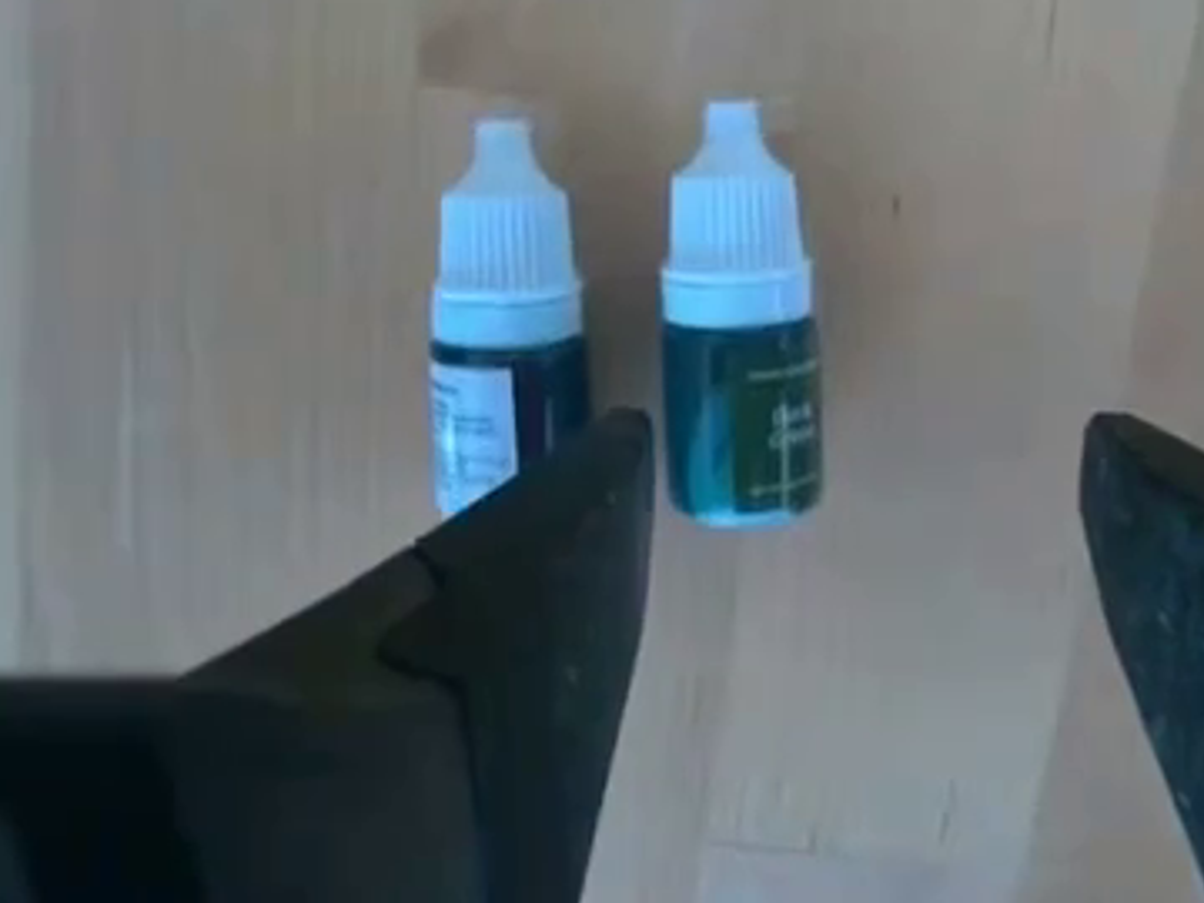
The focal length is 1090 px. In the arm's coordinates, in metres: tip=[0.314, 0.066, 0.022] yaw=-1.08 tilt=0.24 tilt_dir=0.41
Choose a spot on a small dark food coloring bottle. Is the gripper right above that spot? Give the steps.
Small dark food coloring bottle: at (737, 282)
Spot straight below the gripper: (833, 425)
Offset right in the image ~ -0.013 m
Offset up in the image ~ 0.020 m
Image right, in the arm's axes = (cos(yaw), sin(yaw)) = (cos(-1.08), sin(-1.08)) = (0.471, -0.882)
Image up, in the arm's axes = (-sin(yaw), cos(yaw)) = (0.882, 0.471)
Move = offset right * image right + offset up * image up = -0.013 * (0.471, -0.882) + 0.020 * (0.882, 0.471) = (0.012, 0.021) m
Goal = tip + move = (0.314, 0.066) + (0.012, 0.021) = (0.326, 0.087) m
Length of the move = sqrt(0.012**2 + 0.021**2) = 0.024 m
Lined up (within 0.02 m)? 0.024 >= 0.02, so no
